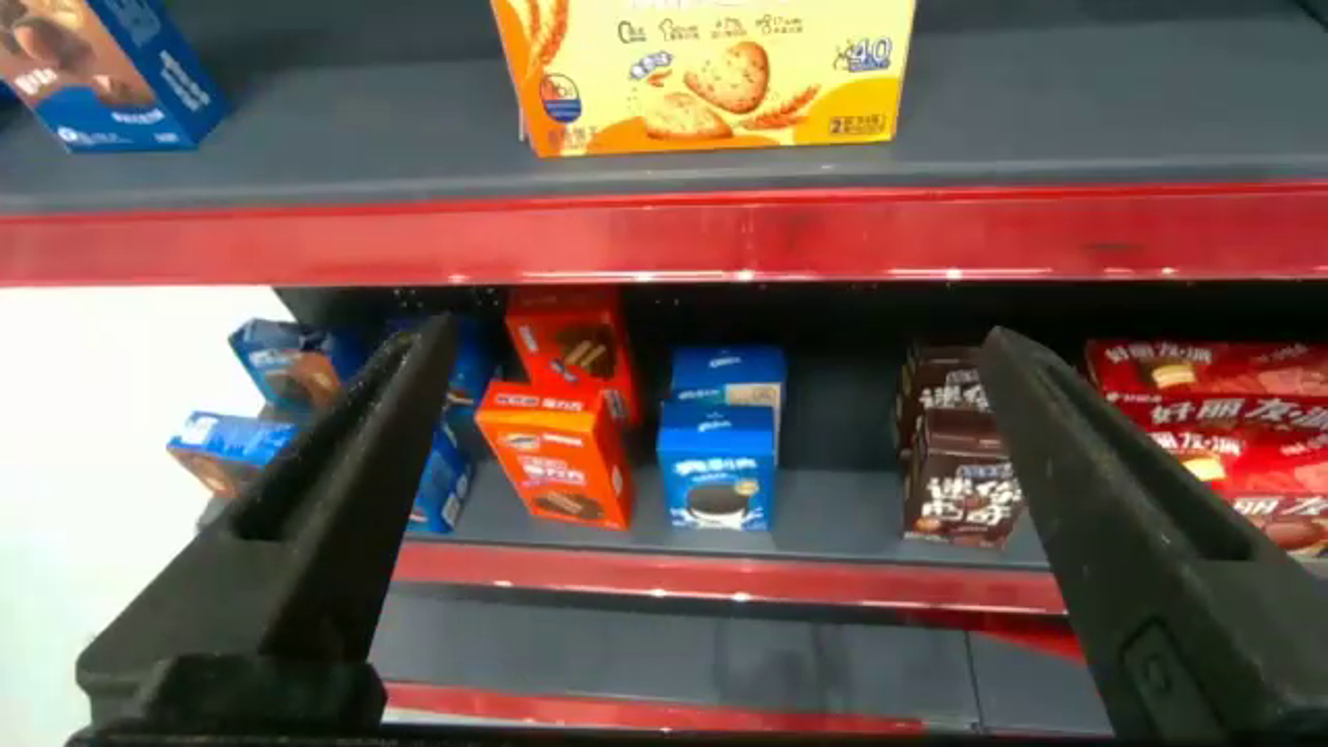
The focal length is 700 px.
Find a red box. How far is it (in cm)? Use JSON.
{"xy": [565, 320], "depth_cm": 64.0}
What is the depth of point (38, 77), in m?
0.374
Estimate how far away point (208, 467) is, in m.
0.707
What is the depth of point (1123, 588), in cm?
8.8
